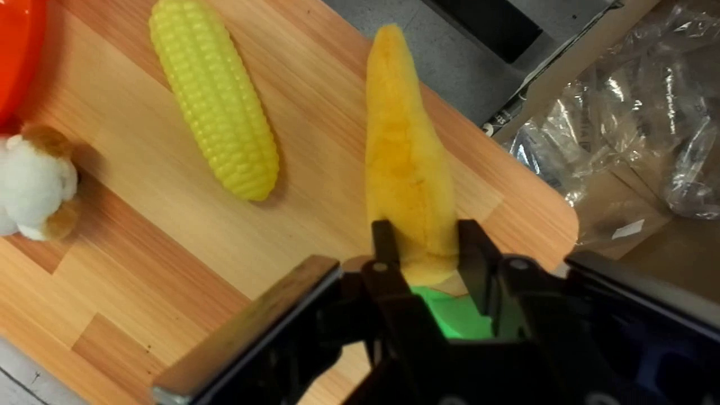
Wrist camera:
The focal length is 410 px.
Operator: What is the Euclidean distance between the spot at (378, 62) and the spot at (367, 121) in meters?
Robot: About 0.029 metres
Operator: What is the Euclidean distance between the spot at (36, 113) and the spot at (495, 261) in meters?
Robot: About 0.228 metres
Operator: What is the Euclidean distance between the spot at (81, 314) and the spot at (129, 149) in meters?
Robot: About 0.096 metres
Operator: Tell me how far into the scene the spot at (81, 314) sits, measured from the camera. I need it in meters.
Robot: About 0.224 metres
